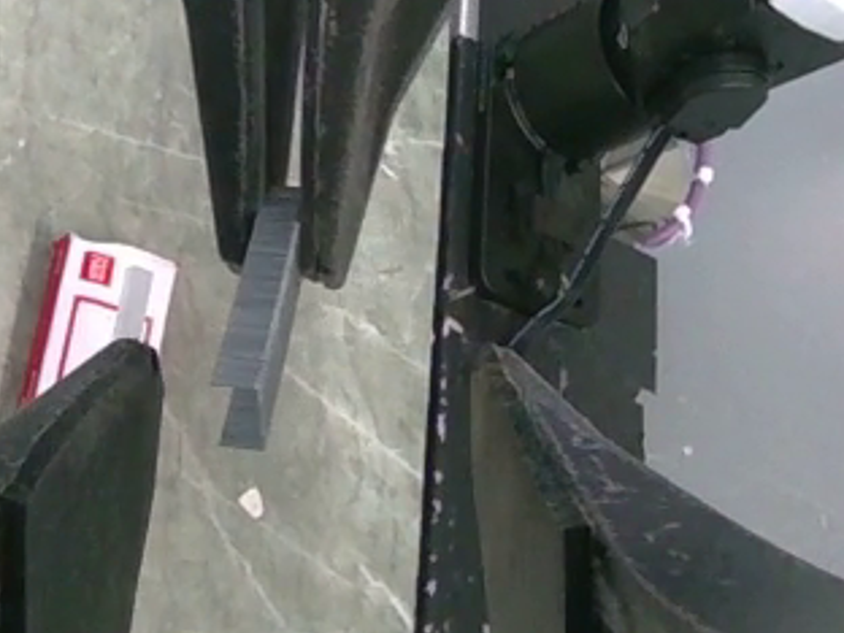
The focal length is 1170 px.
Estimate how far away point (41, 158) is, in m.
0.381
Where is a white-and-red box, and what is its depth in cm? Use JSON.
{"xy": [112, 279], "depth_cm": 36.3}
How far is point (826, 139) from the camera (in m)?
0.685
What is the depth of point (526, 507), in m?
0.098
